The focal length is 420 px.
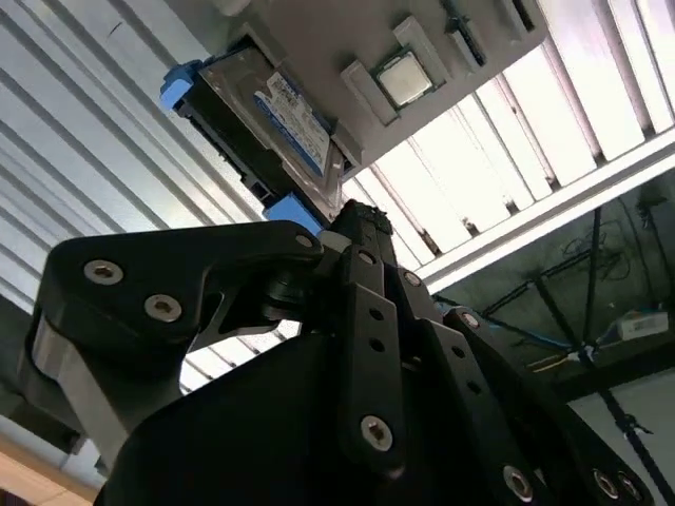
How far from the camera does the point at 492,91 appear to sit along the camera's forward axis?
330 millimetres

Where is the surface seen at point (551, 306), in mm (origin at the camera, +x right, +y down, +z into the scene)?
(673, 172, 1299)

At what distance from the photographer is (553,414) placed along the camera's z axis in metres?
0.091

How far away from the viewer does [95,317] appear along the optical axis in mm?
67

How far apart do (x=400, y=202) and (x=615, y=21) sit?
207mm

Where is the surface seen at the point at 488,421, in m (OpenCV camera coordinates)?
(0.028, 0.031, 0.075)

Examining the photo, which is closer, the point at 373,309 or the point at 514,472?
the point at 514,472

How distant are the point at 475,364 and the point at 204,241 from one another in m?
0.066

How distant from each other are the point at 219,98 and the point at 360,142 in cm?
17.4

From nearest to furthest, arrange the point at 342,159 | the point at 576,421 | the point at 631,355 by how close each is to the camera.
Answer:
the point at 576,421 → the point at 342,159 → the point at 631,355

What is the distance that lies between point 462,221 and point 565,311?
1298 mm

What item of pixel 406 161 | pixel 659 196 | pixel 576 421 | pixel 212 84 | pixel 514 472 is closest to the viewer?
pixel 514 472

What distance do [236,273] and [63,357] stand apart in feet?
0.120

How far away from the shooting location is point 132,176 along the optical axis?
1.252 ft

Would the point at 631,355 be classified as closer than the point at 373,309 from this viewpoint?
No

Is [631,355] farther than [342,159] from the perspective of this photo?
Yes

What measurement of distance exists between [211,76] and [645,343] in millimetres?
1869

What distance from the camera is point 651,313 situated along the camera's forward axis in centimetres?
144.2

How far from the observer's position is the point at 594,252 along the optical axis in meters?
1.195

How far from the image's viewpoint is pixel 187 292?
0.078m

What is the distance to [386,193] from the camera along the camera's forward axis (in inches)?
14.97

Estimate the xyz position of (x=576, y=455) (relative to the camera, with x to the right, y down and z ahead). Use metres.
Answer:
(0.047, 0.040, 0.081)

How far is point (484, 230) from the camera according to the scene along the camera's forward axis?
39.4 cm
